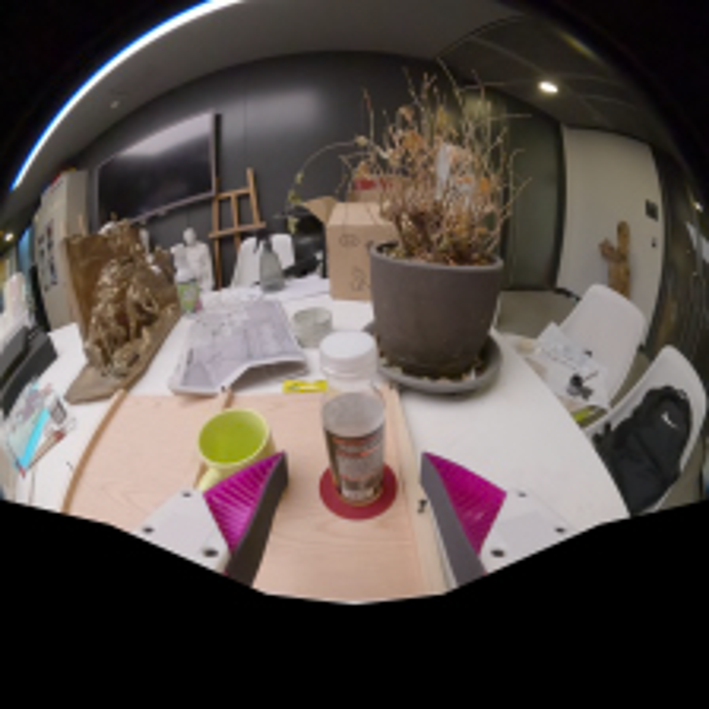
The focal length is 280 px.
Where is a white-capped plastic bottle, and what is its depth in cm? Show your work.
Pixel: (352, 406)
Endpoints: (323, 420), (383, 417)
Size in the image = sqrt((383 - 323)^2 + (420 - 417)^2) = 60 px
Actual size ≈ 4.6 cm
Depth = focal length * actual size / size in the image = 280 * 4.6 / 60 = 21.5 cm
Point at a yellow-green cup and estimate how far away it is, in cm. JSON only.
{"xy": [235, 438], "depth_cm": 28.7}
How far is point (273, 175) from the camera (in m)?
1.905
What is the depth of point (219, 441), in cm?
27.1
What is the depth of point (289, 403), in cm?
42.1
